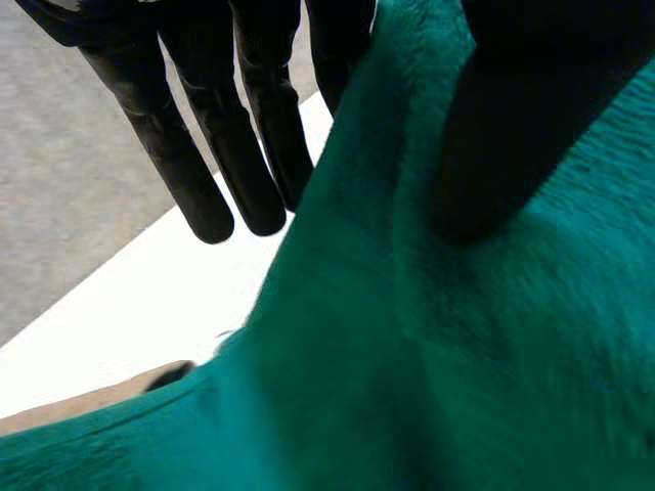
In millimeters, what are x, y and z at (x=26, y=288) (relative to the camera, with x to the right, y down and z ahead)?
(-366, 48, 481)

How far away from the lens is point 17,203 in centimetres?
46.7

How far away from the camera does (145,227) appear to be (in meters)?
0.551

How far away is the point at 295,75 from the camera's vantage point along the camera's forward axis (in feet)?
2.167

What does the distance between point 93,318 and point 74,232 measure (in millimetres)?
152

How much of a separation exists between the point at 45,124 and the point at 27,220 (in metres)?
0.117

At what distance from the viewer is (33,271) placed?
19.03 inches

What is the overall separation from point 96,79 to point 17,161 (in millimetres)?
136

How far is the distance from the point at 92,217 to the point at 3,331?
167 mm

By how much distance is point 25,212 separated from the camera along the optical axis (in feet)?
1.547

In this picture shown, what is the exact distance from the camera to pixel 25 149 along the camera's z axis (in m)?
0.465

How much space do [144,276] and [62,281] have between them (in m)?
0.150

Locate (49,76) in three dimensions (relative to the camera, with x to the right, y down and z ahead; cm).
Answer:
(-32.9, -20.4, 47.0)

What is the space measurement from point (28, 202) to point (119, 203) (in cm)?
9.8

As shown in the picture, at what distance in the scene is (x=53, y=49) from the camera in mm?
470

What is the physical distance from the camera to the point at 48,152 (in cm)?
47.9

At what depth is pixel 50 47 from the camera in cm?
46.7

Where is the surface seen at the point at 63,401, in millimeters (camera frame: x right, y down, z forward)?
(-141, 82, 212)
